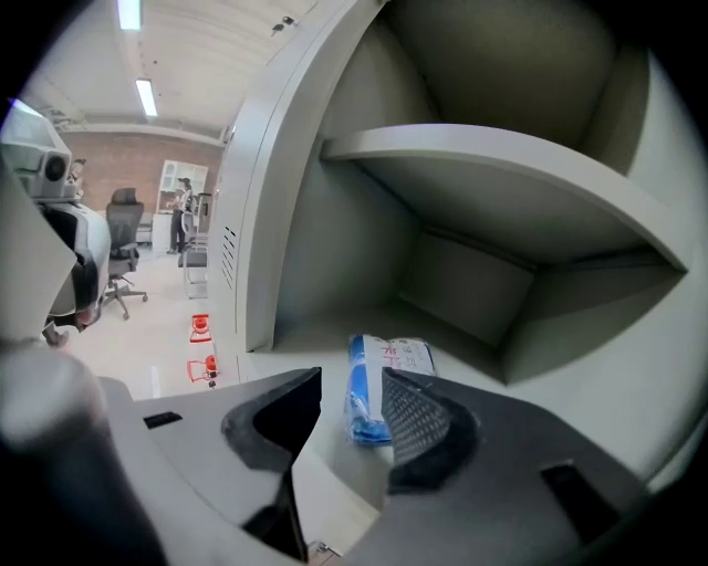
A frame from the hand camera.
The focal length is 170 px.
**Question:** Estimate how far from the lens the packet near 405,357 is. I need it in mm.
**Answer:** 153 millimeters

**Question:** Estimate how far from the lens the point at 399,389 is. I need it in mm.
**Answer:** 77 millimeters

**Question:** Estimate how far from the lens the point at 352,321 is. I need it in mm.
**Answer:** 262 millimeters

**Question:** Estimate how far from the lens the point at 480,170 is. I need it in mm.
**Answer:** 90 millimeters

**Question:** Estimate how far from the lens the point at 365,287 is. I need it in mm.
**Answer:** 311 millimeters

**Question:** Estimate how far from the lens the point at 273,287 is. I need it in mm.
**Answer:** 131 millimeters

